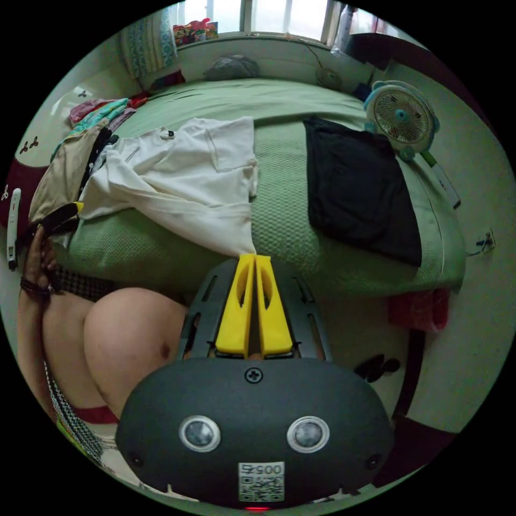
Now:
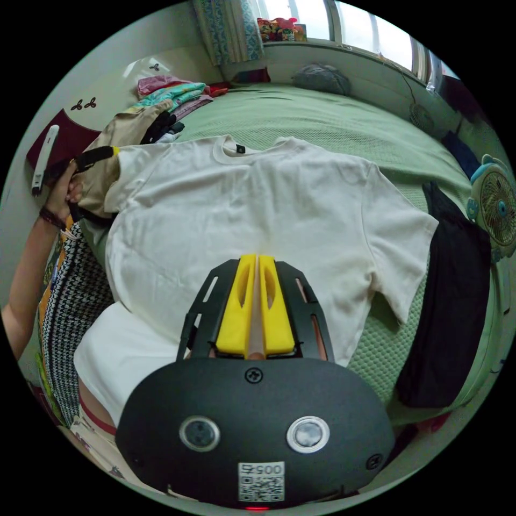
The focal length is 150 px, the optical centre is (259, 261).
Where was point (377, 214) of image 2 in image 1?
[258, 143]
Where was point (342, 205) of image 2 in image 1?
[231, 144]
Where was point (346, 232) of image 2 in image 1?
[235, 155]
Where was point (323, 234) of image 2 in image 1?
[221, 161]
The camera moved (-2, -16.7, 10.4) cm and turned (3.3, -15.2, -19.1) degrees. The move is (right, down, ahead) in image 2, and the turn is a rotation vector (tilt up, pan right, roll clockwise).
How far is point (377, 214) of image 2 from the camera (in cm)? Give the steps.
Match in image 1: (258, 143)
Lens distortion: too large to triangulate
Estimated depth ≈ 18.9 cm
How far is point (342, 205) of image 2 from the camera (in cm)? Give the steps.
Match in image 1: (231, 144)
Lens distortion: too large to triangulate
Estimated depth ≈ 19.6 cm
